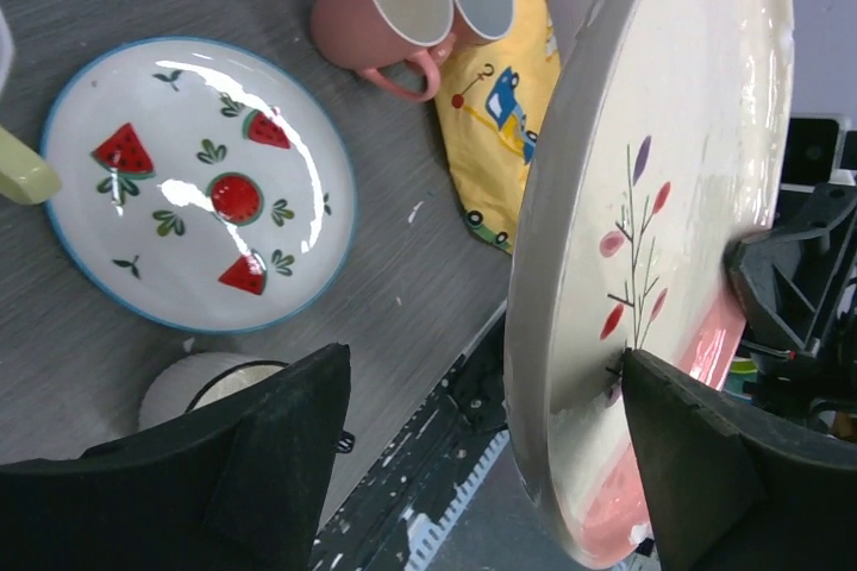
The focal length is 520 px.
If you want to line up with the mug @ x=24, y=181, is it a left or a right move?
a) left
b) right
a
Which way is the plate @ x=204, y=205 from the gripper, left or right?
a) right
b) left
b
What is the distance between the camera and the mug @ x=24, y=181?
a) 325 millimeters
b) 110 millimeters
c) 227 millimeters
d) 158 millimeters
c
Along the gripper's forward direction, how far do the fingertips have left to the plate @ x=204, y=205?
a) 21 millimeters
b) 44 millimeters
c) 198 millimeters
d) 94 millimeters
c
